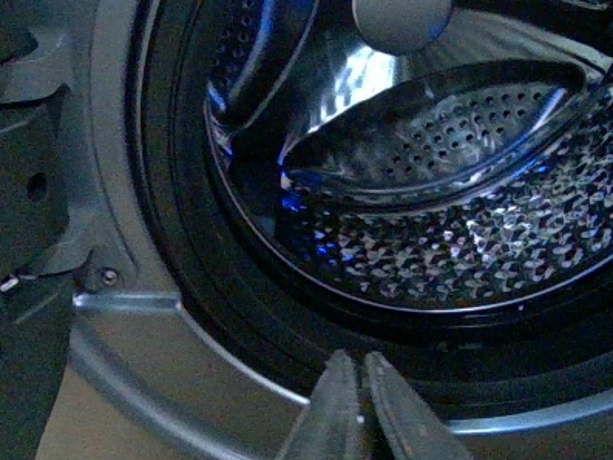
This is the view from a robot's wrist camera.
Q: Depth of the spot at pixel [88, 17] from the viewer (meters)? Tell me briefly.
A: I'd estimate 0.229 metres.
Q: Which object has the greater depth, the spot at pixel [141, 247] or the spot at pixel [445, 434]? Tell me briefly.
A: The spot at pixel [141, 247].
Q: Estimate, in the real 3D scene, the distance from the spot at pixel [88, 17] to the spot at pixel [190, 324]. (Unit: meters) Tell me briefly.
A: About 0.145 metres apart.
